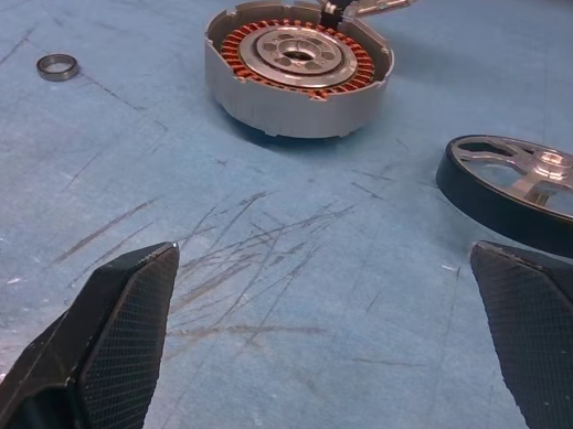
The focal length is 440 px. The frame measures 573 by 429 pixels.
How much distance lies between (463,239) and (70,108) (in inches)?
8.01

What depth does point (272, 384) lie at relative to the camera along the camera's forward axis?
5.67 inches

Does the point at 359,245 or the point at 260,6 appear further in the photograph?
the point at 260,6

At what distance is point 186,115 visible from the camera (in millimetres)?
229

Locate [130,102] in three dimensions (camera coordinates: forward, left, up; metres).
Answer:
(0.230, 0.083, 0.060)

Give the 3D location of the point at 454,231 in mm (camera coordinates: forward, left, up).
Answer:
(200, -76, -8)

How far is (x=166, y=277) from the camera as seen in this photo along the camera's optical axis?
0.315ft

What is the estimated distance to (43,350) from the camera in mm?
63

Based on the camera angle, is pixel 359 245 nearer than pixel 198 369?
No

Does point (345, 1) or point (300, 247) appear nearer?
point (300, 247)

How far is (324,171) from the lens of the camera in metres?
0.212

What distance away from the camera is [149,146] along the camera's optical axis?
0.212 metres

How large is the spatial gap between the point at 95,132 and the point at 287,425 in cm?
16.1

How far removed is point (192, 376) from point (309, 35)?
18.9cm

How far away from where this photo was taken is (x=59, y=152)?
0.201 meters

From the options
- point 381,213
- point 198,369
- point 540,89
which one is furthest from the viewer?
point 540,89

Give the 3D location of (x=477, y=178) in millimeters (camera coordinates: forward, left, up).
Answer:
(193, -84, 16)

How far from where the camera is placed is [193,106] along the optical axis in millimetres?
234

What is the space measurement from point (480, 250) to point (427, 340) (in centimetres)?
7.5

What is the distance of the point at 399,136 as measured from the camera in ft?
0.783

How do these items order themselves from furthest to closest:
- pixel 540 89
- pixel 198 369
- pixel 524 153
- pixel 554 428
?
pixel 540 89
pixel 524 153
pixel 198 369
pixel 554 428

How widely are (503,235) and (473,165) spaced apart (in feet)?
0.155
